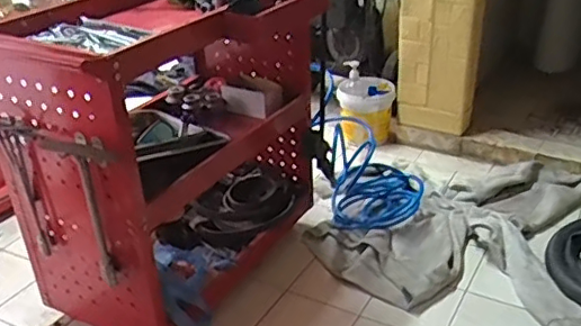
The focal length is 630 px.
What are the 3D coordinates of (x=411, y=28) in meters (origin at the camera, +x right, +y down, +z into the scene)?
(0.434, -0.482, 2.275)

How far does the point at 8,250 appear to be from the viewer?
6.066 ft

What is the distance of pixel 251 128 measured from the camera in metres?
1.713

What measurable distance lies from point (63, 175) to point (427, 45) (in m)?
1.463

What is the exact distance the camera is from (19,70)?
1.162 m

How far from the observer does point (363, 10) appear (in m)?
2.437

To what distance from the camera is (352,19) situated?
246.7 centimetres

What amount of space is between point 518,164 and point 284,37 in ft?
3.535

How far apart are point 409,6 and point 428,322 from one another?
1.185 metres

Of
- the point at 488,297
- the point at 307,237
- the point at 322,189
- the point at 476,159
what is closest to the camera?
the point at 488,297

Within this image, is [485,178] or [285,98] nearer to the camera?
[285,98]

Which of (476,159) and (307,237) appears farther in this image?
(476,159)

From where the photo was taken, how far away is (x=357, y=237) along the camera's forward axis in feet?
5.963

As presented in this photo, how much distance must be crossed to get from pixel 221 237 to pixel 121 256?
457 millimetres

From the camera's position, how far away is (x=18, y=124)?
1235 millimetres

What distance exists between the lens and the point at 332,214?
2017 mm

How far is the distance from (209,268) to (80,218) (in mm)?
355

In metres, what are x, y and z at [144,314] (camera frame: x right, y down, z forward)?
(-0.310, 0.322, 1.351)

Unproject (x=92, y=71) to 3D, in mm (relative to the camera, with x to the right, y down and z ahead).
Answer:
(-319, -148, 1038)

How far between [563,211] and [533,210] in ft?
0.338

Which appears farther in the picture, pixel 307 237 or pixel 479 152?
pixel 479 152

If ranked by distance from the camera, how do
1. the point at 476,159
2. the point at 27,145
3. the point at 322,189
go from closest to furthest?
1. the point at 27,145
2. the point at 322,189
3. the point at 476,159

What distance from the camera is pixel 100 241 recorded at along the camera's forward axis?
1.250 meters
